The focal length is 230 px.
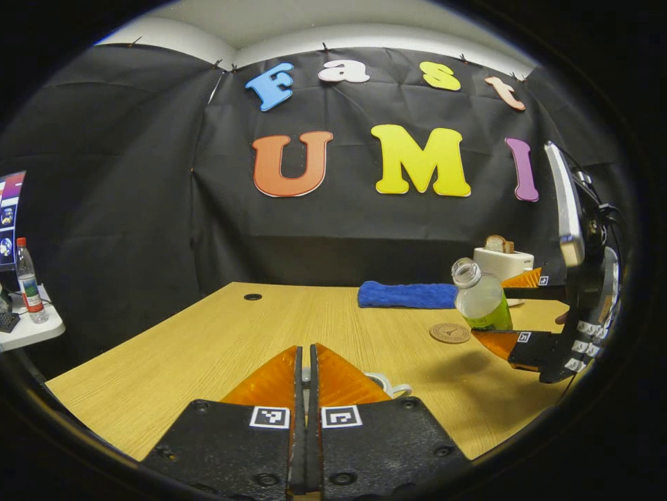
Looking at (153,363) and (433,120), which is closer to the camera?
(153,363)

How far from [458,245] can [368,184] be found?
1.273 ft

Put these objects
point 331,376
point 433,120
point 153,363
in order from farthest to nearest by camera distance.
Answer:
point 433,120, point 153,363, point 331,376

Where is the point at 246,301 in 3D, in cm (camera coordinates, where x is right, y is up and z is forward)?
(-24.0, -16.3, 56.9)

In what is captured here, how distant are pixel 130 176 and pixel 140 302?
542mm

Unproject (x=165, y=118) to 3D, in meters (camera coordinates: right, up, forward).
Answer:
(-0.675, 0.652, 0.570)

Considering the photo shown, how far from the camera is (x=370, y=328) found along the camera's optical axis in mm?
437

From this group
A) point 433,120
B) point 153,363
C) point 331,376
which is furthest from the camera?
point 433,120

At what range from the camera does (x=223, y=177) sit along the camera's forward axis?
754mm

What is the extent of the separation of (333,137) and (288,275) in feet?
1.988

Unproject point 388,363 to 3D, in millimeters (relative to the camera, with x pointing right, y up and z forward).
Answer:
(94, -200, 303)

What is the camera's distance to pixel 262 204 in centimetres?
76.2

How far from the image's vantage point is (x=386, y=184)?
2.311 feet

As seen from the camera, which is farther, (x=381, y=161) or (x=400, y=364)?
(x=381, y=161)

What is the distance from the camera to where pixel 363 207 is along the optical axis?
0.717 metres

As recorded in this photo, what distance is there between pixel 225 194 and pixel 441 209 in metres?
0.787

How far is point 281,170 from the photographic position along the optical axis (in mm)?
757

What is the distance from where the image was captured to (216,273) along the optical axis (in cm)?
80.6

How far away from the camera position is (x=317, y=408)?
2.87 inches

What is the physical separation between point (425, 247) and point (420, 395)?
0.559m

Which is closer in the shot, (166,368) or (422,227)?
(166,368)

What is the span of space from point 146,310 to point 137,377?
599 mm

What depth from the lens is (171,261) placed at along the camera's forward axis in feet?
2.266
